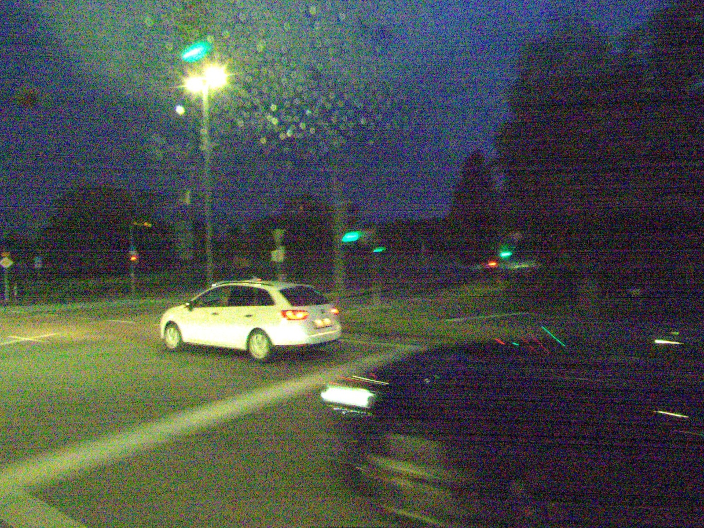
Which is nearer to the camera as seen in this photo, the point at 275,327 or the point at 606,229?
the point at 275,327

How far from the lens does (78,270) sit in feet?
148

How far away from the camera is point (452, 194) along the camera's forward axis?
1388 inches

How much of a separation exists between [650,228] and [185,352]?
19285 mm

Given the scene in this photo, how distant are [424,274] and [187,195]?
3459cm

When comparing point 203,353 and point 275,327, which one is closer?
point 275,327

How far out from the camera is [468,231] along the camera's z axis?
3248cm

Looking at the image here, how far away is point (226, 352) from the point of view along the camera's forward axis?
28.6 feet

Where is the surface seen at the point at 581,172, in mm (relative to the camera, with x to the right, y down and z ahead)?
(9743, -3734, 18355)

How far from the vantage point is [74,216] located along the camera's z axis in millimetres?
44341

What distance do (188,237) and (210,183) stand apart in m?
17.8

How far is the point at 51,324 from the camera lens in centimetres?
1433

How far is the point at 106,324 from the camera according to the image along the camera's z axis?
14.3 m

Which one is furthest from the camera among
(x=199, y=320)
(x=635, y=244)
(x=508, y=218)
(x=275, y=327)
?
(x=508, y=218)

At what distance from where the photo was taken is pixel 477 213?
32.4 meters

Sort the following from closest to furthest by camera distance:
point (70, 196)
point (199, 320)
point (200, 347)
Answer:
point (199, 320)
point (200, 347)
point (70, 196)

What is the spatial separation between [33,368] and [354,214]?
317 inches

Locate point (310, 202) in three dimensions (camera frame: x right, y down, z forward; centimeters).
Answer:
(-618, -878, 6453)

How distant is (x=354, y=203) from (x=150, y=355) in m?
6.63

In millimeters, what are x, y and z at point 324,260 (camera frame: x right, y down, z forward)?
(-4573, -501, 70734)

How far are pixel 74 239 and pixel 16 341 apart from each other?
4067 centimetres

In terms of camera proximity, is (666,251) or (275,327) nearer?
(275,327)

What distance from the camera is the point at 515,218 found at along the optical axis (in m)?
24.6
